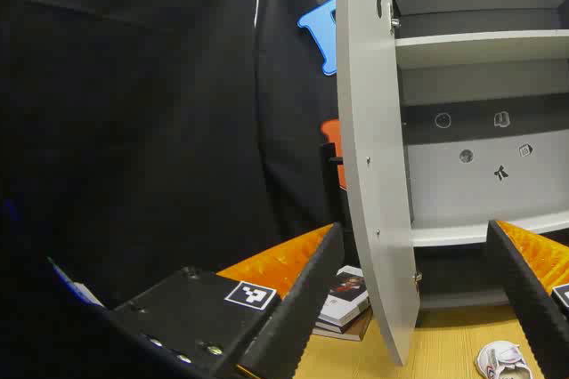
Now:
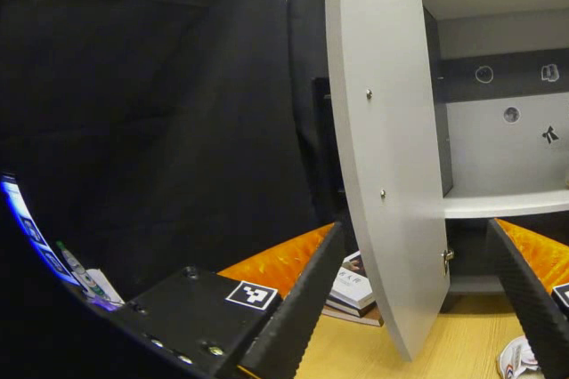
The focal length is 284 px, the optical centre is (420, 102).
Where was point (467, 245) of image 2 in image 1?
[428, 270]
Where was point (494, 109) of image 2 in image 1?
[451, 151]
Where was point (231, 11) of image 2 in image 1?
[204, 40]
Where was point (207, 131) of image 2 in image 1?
[178, 160]
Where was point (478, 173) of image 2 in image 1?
[436, 208]
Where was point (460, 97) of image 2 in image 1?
[421, 140]
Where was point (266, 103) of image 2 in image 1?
[233, 135]
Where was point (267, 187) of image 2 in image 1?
[234, 216]
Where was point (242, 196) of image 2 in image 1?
[212, 224]
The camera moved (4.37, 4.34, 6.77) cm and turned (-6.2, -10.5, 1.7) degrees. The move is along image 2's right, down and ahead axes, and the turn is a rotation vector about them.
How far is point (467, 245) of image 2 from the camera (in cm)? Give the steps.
In image 1: (428, 270)
Lens distortion: too large to triangulate
Depth by eye ≈ 59.4 cm
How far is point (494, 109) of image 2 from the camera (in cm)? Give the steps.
In image 1: (451, 151)
Lens distortion: too large to triangulate
Depth by eye ≈ 65.6 cm
